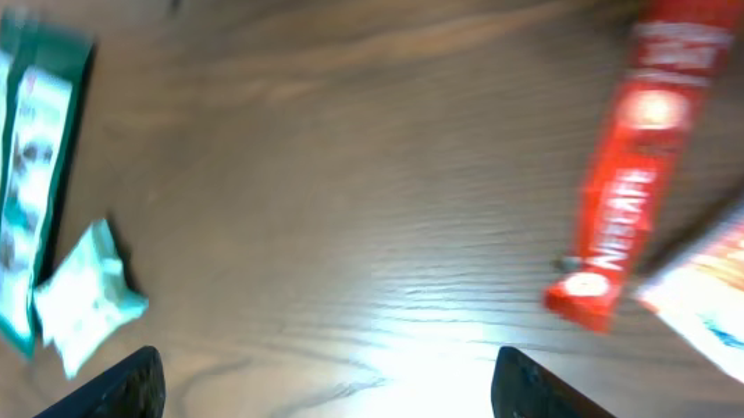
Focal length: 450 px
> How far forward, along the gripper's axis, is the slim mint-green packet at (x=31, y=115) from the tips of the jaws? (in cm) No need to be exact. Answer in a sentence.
For the fingertips to be even with the slim mint-green packet at (x=31, y=115), the arm must advance 31 centimetres.
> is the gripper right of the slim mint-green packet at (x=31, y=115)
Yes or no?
Yes.
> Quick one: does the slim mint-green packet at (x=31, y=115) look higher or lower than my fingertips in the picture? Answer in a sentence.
The slim mint-green packet at (x=31, y=115) is higher in the picture.
